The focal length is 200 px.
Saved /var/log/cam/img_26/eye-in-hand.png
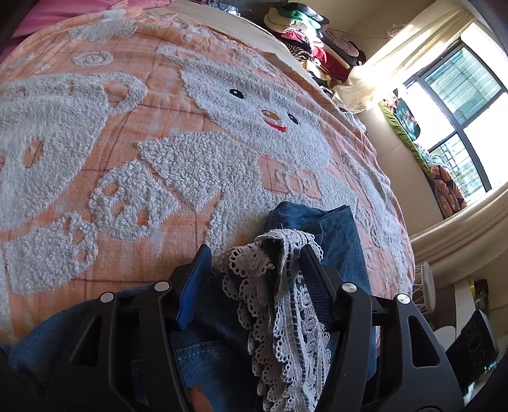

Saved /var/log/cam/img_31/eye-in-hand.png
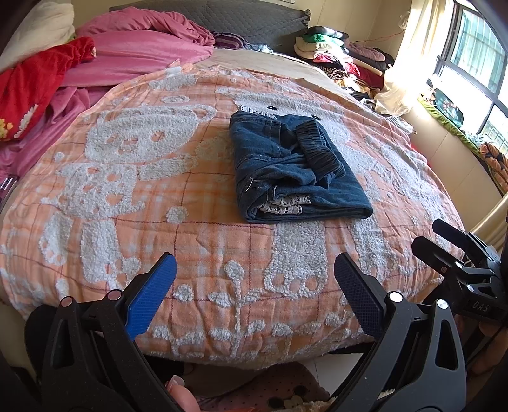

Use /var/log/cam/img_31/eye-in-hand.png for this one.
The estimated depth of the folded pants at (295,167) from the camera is 19 centimeters.
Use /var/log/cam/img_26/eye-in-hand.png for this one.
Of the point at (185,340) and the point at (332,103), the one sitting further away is the point at (332,103).
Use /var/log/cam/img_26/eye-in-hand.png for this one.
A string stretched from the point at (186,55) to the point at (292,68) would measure 40 centimeters.
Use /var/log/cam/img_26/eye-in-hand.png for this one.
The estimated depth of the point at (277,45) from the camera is 84 centimeters.
